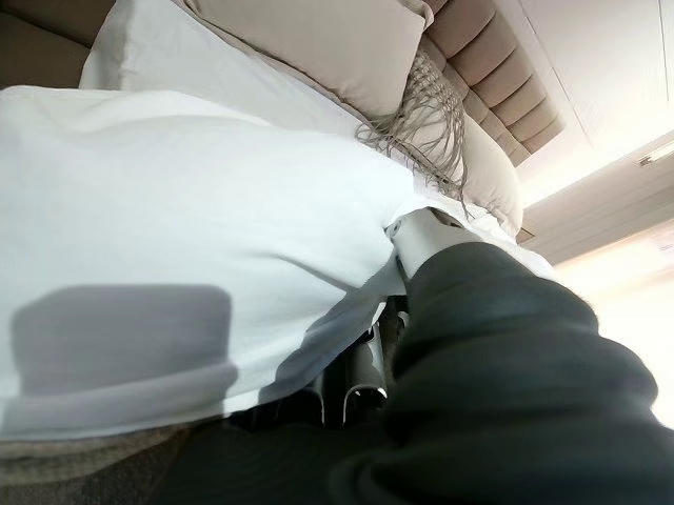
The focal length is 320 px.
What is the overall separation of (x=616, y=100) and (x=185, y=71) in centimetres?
219.2

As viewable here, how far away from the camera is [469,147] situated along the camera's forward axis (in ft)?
3.71

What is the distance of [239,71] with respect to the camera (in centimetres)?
59.2

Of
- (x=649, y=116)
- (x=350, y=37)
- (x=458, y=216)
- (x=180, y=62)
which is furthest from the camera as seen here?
(x=649, y=116)

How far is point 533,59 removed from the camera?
1.42 m

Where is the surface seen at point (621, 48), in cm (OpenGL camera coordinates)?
(130.2, 94.1, -143.5)

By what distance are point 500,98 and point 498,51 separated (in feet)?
0.73

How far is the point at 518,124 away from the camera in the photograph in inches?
58.97

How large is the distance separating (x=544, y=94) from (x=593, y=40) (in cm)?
30.3

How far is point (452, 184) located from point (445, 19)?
52.0 centimetres

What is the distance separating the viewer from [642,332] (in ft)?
7.36

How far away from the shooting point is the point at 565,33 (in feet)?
4.38

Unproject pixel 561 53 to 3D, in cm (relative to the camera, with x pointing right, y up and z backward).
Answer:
(101.5, 90.4, -142.0)

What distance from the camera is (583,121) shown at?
6.010ft

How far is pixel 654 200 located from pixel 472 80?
1718 millimetres

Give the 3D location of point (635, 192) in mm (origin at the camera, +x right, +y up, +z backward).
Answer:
(1973, 431, -2097)

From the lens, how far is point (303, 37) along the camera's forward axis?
69.0cm

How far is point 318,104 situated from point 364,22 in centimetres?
24.2

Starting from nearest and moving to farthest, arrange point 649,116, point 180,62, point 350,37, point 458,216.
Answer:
point 180,62
point 350,37
point 458,216
point 649,116

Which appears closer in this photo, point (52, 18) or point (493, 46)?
point (52, 18)

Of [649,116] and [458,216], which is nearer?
[458,216]

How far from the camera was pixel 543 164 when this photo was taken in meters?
2.14
